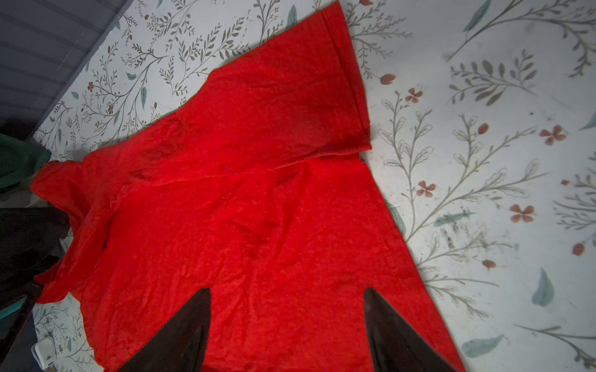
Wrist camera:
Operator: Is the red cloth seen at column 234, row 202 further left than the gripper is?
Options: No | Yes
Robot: Yes
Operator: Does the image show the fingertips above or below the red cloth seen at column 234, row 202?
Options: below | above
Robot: below
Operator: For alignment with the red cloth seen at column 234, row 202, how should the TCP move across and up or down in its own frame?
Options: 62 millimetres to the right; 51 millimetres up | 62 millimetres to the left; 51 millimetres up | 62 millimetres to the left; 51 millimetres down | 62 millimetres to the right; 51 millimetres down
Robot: 62 millimetres to the left; 51 millimetres down
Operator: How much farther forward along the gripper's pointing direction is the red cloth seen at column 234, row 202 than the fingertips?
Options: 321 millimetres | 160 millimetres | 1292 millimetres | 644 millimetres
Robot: 160 millimetres
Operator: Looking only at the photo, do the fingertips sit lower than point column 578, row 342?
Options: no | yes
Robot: no
